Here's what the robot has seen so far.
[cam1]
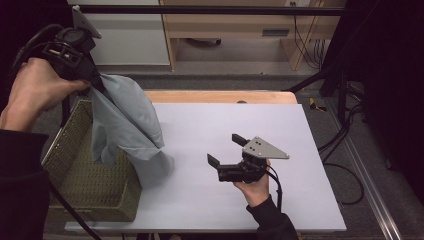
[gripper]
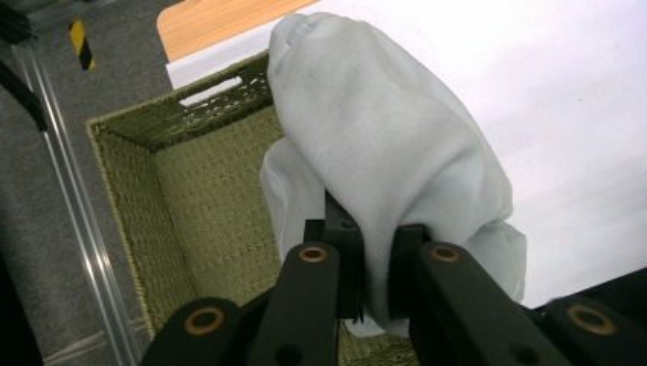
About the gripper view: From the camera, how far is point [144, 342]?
It's 111.4 centimeters away.

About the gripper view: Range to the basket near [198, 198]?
Roughly 45.3 centimeters.

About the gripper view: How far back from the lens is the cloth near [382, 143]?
About 9.4 centimeters from the camera.

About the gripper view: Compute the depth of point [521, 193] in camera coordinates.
Approximately 43.5 centimeters.

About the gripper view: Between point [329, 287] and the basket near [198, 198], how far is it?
~42.6 centimeters

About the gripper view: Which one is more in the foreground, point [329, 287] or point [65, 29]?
The nearer one is point [329, 287].

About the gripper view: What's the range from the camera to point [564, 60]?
Around 44.4 centimeters.

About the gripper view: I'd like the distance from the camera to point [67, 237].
The camera is 115.9 centimeters from point [67, 237].

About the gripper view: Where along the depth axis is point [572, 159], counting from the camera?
Point [572, 159] sits about 43.4 centimeters away.

